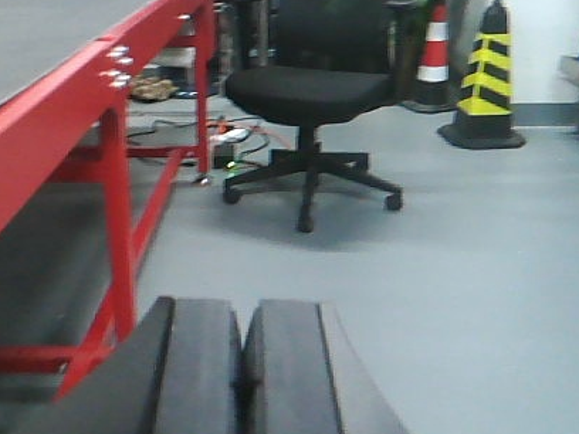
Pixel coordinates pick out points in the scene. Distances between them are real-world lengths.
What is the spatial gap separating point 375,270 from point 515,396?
23.40 inches

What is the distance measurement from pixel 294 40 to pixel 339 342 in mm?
2477

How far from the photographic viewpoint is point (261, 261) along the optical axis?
207.6cm

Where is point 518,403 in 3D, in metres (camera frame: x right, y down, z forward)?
(0.475, 0.389, 1.526)

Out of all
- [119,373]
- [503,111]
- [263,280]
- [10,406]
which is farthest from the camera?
[503,111]

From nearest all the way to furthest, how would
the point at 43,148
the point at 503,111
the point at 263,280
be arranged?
the point at 43,148 → the point at 263,280 → the point at 503,111

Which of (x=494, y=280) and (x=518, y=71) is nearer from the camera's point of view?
(x=494, y=280)

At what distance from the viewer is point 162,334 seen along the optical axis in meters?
0.109

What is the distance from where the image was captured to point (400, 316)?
182.0 cm

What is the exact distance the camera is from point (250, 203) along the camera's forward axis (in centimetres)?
247.9

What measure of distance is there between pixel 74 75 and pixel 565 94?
110.76 inches

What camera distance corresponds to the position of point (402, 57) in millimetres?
2365

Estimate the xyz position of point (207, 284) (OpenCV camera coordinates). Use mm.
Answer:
(-228, 189, 1942)

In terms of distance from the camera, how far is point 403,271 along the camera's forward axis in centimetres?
203.9

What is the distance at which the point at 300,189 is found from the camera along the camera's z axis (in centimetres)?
261.0

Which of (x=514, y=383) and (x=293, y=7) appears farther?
(x=293, y=7)

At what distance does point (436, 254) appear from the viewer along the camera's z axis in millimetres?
2148

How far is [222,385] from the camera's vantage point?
0.098 meters

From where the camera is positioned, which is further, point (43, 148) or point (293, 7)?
point (293, 7)

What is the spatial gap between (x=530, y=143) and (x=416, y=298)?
1481 mm

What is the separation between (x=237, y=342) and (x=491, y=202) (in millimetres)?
2504

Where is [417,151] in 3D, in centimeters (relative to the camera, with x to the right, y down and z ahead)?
(54.4, -28.3, 302.6)

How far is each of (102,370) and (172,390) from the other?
1.3cm
